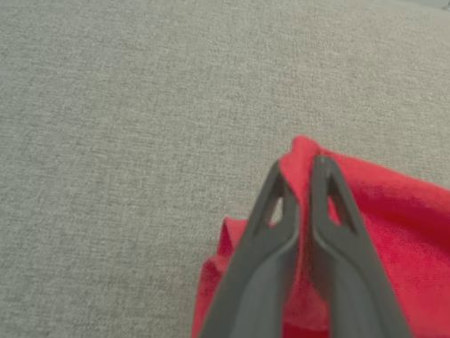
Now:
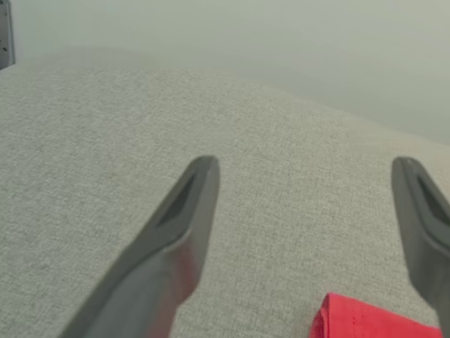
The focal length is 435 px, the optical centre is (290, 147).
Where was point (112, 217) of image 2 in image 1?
out of view
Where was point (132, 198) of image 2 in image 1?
out of view
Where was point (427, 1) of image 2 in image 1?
out of view
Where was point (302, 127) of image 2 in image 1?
out of view
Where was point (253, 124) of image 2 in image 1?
[115, 1]
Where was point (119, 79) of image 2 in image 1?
out of view
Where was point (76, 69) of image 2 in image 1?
out of view
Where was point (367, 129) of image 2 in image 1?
out of view
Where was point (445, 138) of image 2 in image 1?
out of view
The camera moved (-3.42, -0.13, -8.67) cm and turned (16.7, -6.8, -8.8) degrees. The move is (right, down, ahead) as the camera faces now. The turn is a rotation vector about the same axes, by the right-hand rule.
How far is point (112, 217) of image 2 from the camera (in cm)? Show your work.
In image 1: out of view, so can't triangulate
Depth by eye ≈ 25.8 cm
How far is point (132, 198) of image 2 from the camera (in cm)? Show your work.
In image 1: out of view, so can't triangulate
Depth by eye ≈ 27.4 cm
